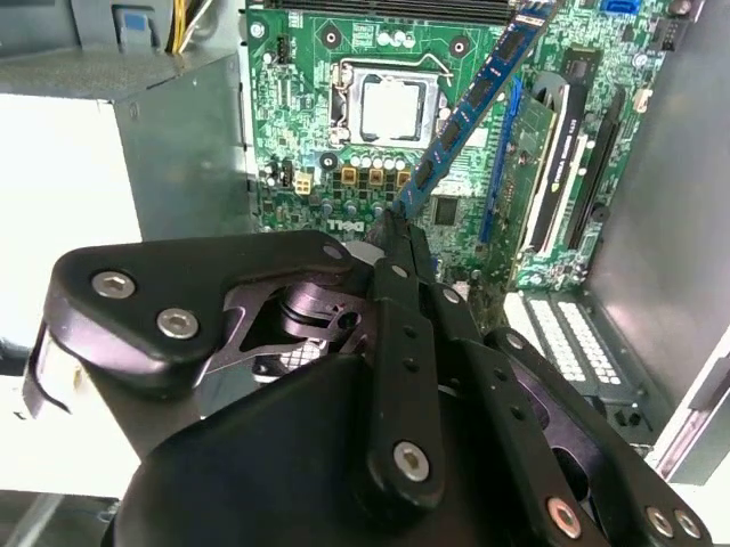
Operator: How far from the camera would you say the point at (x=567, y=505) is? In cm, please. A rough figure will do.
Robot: 7 centimeters.
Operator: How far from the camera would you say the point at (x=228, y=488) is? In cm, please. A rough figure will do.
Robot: 6 centimeters.
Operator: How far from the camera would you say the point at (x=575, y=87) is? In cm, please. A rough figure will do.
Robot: 21 centimeters.
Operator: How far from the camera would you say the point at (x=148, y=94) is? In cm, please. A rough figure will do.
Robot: 17 centimeters.
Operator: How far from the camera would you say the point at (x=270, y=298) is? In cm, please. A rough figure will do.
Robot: 11 centimeters.
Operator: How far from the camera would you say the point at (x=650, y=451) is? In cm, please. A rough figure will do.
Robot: 21 centimeters.
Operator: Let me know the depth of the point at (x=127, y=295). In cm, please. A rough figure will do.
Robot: 7 centimeters.
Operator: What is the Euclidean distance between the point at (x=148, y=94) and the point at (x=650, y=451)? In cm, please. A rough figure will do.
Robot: 27 centimeters.
